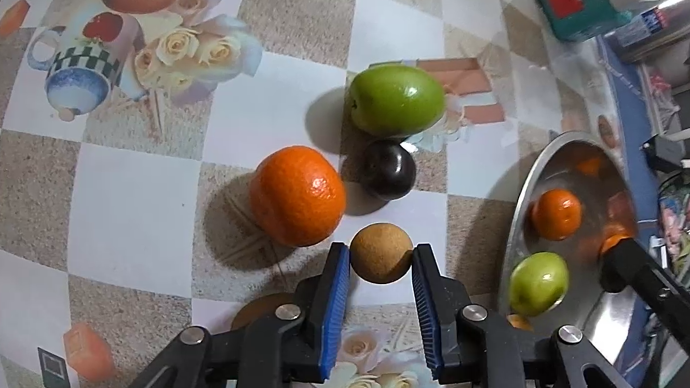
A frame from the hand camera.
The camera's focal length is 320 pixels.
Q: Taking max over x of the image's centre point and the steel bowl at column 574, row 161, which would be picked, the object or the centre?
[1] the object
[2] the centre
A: [1] the object
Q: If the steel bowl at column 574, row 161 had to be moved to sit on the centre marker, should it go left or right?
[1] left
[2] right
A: [1] left
